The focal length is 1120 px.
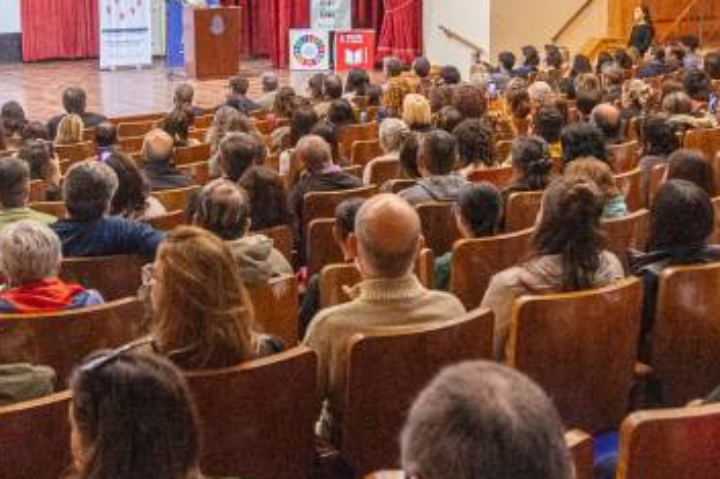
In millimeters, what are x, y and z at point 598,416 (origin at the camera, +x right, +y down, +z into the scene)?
(637, 472, 3081)

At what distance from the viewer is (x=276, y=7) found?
1479 centimetres

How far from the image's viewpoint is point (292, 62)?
13.2 meters

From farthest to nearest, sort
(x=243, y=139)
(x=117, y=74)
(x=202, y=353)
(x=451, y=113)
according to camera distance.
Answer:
(x=117, y=74)
(x=451, y=113)
(x=243, y=139)
(x=202, y=353)

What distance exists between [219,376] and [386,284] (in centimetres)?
63

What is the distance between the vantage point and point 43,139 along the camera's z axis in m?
6.24

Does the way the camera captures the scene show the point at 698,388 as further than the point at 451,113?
No

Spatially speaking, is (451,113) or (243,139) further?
(451,113)

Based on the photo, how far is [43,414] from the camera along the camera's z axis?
2203 millimetres

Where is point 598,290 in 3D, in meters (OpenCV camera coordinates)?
(0.61, 0.13, 2.91)

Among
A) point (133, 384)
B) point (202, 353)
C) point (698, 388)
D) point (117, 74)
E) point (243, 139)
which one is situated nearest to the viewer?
point (133, 384)

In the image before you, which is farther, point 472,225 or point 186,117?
point 186,117

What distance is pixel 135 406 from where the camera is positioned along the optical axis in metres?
1.64

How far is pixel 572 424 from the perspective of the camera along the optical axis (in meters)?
3.06

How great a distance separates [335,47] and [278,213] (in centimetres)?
912

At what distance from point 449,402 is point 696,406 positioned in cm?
107

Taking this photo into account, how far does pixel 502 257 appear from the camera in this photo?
11.9 ft

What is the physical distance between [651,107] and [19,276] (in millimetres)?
5695

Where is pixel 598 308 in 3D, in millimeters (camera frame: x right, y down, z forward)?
(607, 174, 2913)

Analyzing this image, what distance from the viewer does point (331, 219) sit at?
167 inches

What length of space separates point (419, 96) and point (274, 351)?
3.80m

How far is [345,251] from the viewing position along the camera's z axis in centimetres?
384

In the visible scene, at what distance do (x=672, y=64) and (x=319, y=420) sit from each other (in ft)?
25.6
